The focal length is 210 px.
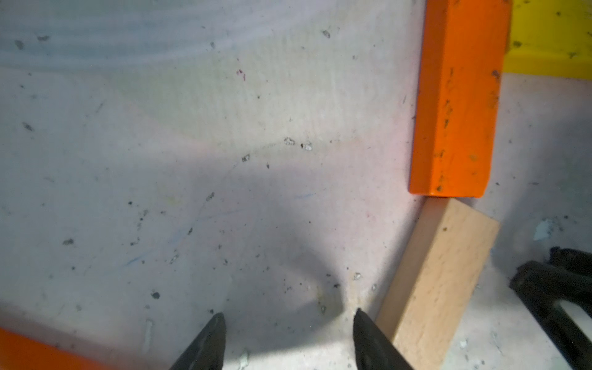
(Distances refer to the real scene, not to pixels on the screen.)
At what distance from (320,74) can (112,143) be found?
0.296 feet

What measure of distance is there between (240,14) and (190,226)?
0.280ft

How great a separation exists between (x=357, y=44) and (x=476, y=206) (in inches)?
3.71

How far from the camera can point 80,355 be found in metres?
0.09

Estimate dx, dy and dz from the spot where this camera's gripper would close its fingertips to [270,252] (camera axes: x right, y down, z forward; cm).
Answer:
(-0.9, -2.7, -0.1)

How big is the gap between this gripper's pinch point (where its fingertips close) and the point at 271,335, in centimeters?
1.3

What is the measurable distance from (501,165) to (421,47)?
6.8 centimetres

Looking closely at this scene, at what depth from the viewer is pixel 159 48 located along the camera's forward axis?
0.08 meters

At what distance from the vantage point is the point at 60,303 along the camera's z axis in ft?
0.28

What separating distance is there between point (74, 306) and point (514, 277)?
0.21 metres

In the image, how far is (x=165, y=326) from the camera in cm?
9.0

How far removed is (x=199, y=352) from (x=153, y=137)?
7.8 cm

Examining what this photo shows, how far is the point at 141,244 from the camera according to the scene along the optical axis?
3.44 inches

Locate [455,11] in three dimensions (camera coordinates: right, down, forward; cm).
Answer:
(6.7, -7.0, 8.4)

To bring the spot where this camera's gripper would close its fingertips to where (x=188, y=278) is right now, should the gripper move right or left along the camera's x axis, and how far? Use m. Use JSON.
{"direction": "left", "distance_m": 0.044}

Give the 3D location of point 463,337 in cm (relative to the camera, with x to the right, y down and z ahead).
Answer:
(9.3, 7.0, 11.0)

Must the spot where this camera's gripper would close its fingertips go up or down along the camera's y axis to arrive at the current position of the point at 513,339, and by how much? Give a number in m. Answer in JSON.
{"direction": "down", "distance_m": 0.023}

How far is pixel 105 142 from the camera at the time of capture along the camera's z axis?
0.272ft

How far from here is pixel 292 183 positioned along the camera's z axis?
0.305ft

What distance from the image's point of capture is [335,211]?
9.6 cm

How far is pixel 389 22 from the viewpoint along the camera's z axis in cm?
9.2

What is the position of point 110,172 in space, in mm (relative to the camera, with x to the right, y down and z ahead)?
(-73, -9, 84)
